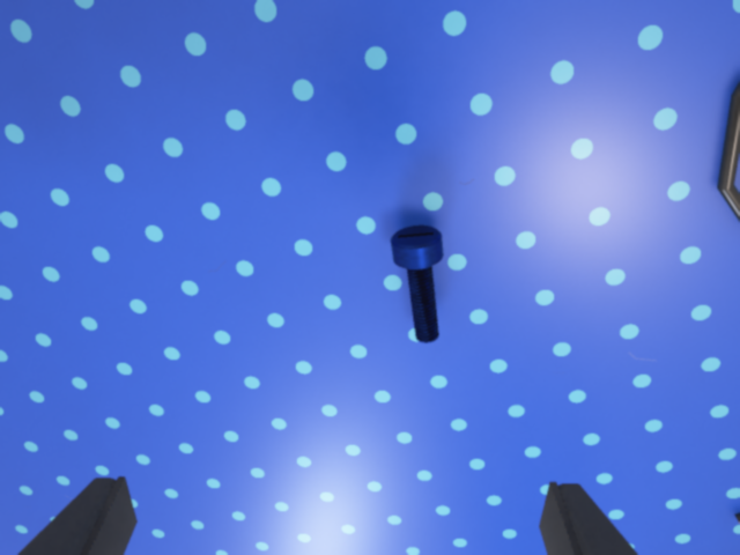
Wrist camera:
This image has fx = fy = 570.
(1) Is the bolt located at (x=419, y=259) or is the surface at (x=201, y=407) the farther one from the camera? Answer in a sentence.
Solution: Given the bolt located at (x=419, y=259) and the surface at (x=201, y=407), the farther one from the lens is the surface at (x=201, y=407).
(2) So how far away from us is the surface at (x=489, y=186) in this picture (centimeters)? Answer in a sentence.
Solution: The z-distance from the camera to the surface at (x=489, y=186) is 16.5 cm.
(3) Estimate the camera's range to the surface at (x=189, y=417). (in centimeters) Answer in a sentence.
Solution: The estimated depth of the surface at (x=189, y=417) from the camera is 22.4 cm.
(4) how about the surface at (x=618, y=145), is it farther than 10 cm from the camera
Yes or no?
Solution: yes
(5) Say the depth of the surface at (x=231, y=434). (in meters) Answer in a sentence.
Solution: From the lens, the surface at (x=231, y=434) is about 0.226 m away.
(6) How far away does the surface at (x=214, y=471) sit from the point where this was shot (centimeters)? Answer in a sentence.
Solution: The camera sees the surface at (x=214, y=471) at a depth of 23.8 cm.
